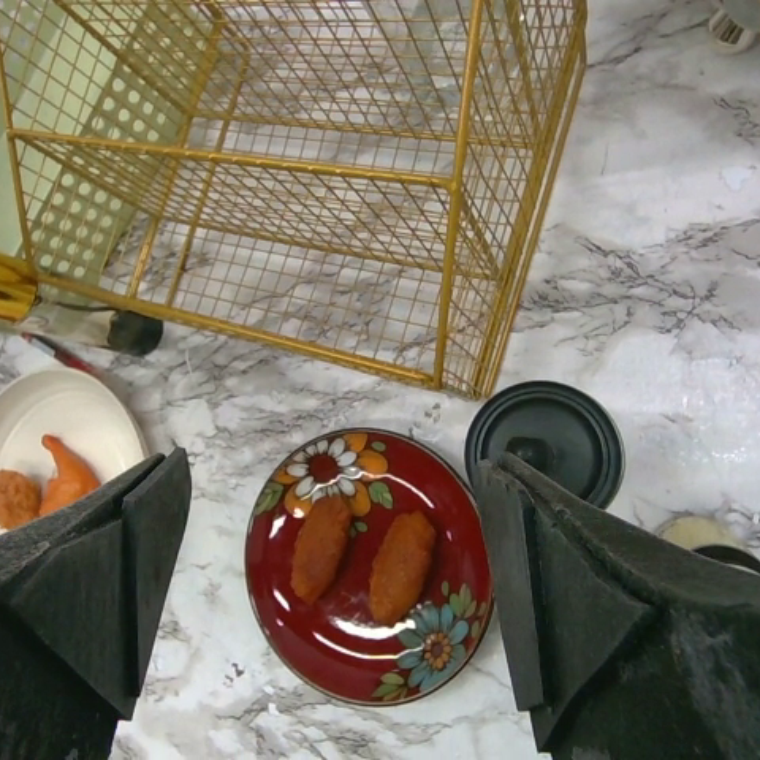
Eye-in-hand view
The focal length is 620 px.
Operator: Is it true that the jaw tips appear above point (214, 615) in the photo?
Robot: yes
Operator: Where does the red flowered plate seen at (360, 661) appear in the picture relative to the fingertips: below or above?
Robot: below
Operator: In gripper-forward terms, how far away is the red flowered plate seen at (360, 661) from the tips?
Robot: 3.0 cm
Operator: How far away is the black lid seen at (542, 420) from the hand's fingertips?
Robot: 12.8 cm
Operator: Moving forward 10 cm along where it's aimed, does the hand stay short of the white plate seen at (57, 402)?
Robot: yes
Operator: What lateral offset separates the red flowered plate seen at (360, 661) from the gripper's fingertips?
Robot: right 0.6 cm
